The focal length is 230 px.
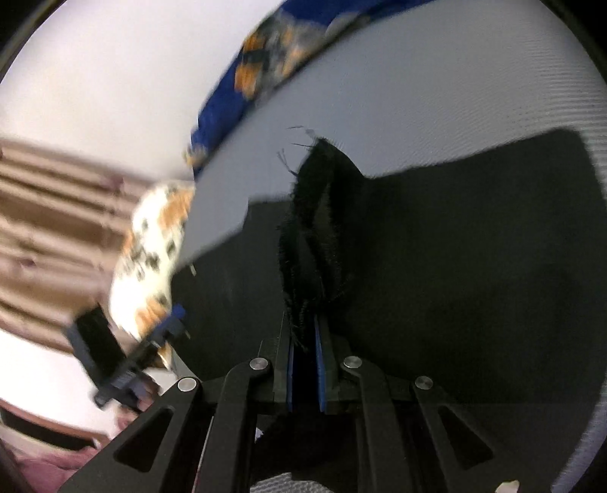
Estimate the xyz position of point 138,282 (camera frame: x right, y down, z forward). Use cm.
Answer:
(-56.1, 8.9, 65.6)

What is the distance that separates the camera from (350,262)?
0.132 meters

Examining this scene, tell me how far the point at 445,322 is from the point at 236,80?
0.516 m

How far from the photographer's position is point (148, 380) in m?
0.229

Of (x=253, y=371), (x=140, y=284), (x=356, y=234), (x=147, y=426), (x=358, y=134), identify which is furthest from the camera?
(x=140, y=284)

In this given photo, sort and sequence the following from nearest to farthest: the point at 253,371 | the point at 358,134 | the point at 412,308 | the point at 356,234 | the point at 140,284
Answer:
the point at 253,371, the point at 412,308, the point at 356,234, the point at 358,134, the point at 140,284

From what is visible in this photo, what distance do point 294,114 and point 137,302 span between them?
73.7 cm

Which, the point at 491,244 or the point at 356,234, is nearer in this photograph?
the point at 491,244

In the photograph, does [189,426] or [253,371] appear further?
[253,371]

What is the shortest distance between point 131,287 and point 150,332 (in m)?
0.636

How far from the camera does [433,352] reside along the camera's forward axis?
0.096 meters

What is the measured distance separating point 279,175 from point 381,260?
19.0 cm

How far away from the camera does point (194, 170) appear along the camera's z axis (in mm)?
690

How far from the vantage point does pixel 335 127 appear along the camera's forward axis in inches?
8.25

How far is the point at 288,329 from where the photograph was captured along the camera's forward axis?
100 mm

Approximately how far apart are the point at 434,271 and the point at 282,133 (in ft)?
0.917

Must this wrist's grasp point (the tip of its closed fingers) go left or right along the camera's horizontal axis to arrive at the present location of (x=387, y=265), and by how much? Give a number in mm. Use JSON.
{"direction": "right", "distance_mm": 46}

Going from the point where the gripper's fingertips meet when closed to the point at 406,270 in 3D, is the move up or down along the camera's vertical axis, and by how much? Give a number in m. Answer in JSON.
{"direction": "up", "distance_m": 0.029}

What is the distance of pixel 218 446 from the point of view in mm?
40

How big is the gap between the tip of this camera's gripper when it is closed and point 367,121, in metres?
0.174

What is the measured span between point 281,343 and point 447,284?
8.4cm

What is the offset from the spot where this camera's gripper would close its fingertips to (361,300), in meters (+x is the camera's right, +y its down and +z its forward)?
(0.032, -0.012, -0.004)

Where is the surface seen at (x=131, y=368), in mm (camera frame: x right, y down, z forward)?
(-173, 113, 170)

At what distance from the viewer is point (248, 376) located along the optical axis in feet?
0.233

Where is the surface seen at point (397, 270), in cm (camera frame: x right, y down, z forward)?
(5.2, 0.7, 12.0)

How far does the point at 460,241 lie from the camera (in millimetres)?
100
